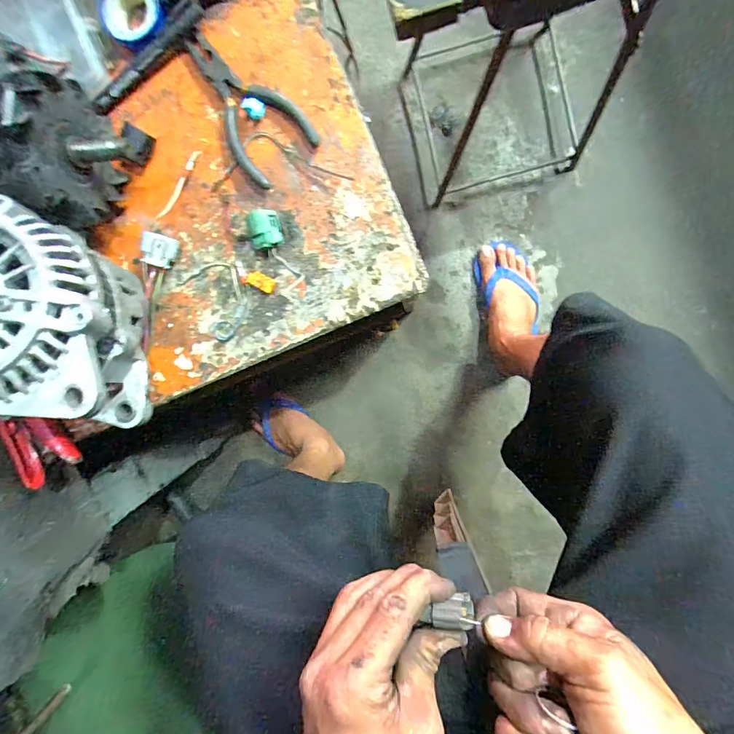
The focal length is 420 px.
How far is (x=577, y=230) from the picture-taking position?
2.615ft

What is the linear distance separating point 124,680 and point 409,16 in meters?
1.188

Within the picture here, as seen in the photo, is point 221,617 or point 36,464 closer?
point 36,464

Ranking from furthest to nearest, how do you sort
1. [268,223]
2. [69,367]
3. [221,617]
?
[221,617], [268,223], [69,367]

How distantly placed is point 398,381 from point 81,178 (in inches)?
25.10

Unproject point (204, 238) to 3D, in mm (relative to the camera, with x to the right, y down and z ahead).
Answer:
(-144, -114, 368)

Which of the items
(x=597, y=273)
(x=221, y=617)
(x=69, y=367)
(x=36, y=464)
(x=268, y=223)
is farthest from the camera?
(x=221, y=617)

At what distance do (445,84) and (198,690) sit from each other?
4.200 ft

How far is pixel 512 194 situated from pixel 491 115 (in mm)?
154

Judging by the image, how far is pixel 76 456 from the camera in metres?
0.397

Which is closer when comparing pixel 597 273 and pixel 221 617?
pixel 597 273

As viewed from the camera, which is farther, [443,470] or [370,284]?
[443,470]

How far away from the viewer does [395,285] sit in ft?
1.162

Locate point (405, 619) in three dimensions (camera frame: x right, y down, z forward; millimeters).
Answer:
(22, 143, 236)

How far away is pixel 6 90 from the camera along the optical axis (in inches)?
10.65

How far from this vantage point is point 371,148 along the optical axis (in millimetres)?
346

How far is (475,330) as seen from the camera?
84.1cm

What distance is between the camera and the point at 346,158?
34.9 cm

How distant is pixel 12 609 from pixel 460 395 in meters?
0.726

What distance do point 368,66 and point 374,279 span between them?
2.186 ft

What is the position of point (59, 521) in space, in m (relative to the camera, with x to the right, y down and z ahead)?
(-0.324, 0.163, 0.438)

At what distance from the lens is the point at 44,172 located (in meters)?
0.294

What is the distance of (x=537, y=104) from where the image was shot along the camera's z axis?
78.4 centimetres
